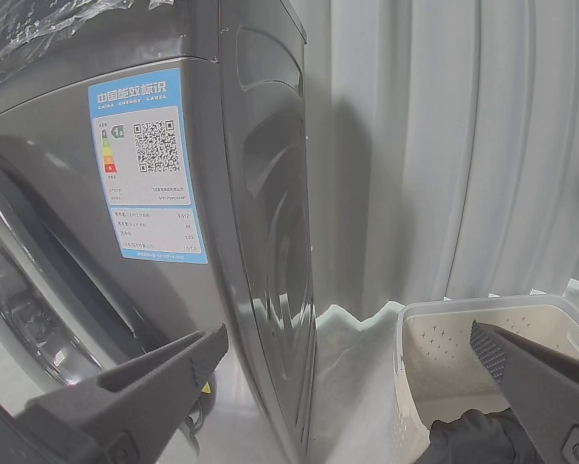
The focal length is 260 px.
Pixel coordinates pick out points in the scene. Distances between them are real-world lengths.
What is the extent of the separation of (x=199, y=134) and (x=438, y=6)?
707mm

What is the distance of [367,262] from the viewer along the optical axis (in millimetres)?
723

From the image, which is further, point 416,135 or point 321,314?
point 321,314

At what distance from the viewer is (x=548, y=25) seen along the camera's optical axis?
14.16 inches

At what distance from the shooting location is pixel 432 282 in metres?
0.738

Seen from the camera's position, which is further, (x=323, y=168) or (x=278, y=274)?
(x=323, y=168)

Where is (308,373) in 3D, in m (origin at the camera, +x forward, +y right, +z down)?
(0.525, 0.031, 0.297)

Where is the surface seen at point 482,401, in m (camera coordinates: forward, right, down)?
(0.492, 0.455, 0.452)

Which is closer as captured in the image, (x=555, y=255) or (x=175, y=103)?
(x=175, y=103)

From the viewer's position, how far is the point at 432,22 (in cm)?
45.7

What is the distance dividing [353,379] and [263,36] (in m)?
0.774

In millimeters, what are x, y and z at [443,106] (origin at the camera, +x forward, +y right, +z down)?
(531, 377, -311)

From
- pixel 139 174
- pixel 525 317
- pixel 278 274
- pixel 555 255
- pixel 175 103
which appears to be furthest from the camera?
pixel 555 255

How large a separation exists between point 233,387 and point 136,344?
0.088 m

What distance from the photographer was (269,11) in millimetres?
196

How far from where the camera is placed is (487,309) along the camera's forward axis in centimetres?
40.6

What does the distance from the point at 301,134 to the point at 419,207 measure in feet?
1.482

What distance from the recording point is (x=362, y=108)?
0.560 metres

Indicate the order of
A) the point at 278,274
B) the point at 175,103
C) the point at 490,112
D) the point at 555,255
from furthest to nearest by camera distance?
the point at 555,255, the point at 490,112, the point at 278,274, the point at 175,103

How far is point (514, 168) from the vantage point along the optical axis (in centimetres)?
52.6

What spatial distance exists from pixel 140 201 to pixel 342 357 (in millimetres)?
752

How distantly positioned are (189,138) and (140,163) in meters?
0.035

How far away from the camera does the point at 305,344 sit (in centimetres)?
48.2
